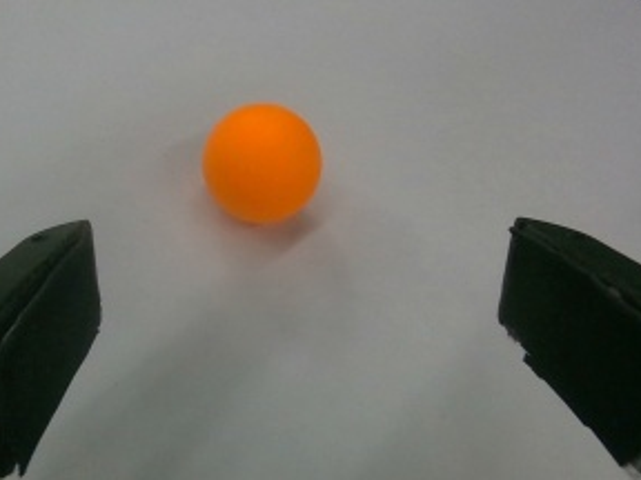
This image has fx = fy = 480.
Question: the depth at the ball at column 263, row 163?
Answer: about 5.8 in

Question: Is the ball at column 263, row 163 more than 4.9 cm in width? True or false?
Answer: false

